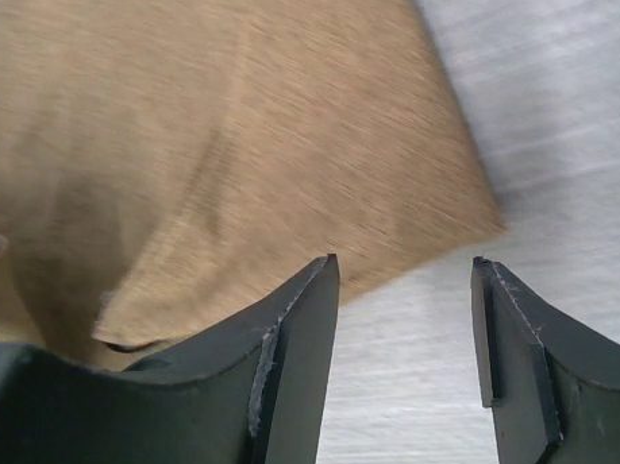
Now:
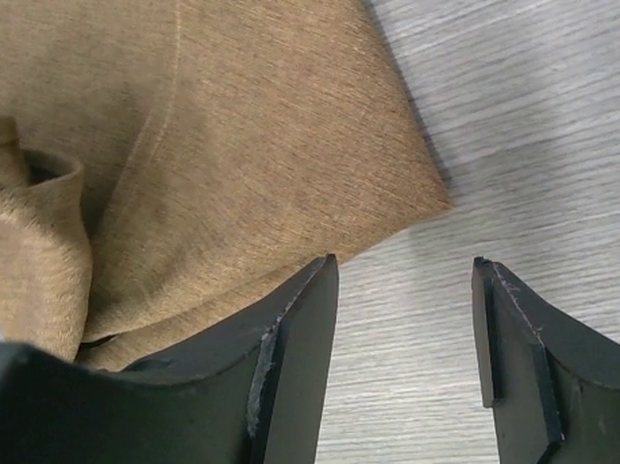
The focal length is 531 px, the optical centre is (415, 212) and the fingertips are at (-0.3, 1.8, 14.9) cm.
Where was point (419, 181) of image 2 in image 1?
[475, 205]
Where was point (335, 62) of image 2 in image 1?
[397, 88]
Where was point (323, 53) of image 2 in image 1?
[385, 78]
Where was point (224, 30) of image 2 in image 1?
[288, 52]
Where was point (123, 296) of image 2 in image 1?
[175, 303]
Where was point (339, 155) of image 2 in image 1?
[398, 177]
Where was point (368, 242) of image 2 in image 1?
[422, 261]
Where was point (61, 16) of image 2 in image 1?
[127, 32]
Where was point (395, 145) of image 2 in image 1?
[453, 169]
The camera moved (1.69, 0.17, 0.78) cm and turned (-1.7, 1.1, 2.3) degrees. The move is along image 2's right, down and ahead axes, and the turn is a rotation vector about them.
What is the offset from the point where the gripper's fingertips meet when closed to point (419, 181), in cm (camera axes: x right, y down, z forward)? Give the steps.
Match in image 1: (475, 205)
Lens distortion: small
Without the rotation = (475, 205) rotated by (1.7, -1.1, -2.3) degrees = (464, 187)
Parallax in x = 464 - 419 = 45 px
Pixels from centre = 464 - 415 = 49 px
Depth = (focal length × move right - pixels from centre × move ahead) / parallax = (531 × 1.69 - 49 × 0.78) / 45 = (897.39 - 38.22) / 45 = 859.17 / 45 = 19.1 cm
Right of the camera = (x - centre x) × depth / focal length = (419 - 415) × 19.1 / 531 = 0.1 cm
Down from the camera = (y - centre y) × depth / focal length = (181 - 212) × 19.1 / 531 = -1.1 cm
From the fingertips = (right, down, depth) - fingertips = (0.1, -1.1, 19.1) - (-0.3, 1.8, 14.9) = (0.4, -2.9, 4.2) cm
Between the fingers? no
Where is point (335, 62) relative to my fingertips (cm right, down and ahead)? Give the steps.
Match in image 1: (397, 88)
Lens distortion: small
Without the rotation = (397, 88) rotated by (1.7, -1.1, -2.3) degrees = (381, 72)
Parallax in x = 381 - 335 = 46 px
Pixels from centre = 381 - 415 = -34 px
Depth = (focal length × move right - pixels from centre × move ahead) / parallax = (531 × 1.69 - (-34) × 0.78) / 46 = (897.39 - (-26.52)) / 46 = 923.91 / 46 = 20.1 cm
Right of the camera = (x - centre x) × depth / focal length = (335 - 415) × 20.1 / 531 = -3.0 cm
Down from the camera = (y - centre y) × depth / focal length = (62 - 212) × 20.1 / 531 = -5.7 cm
From the fingertips = (right, down, depth) - fingertips = (-3.0, -5.7, 20.1) - (-0.3, 1.8, 14.9) = (-2.7, -7.5, 5.2) cm
Between the fingers? no
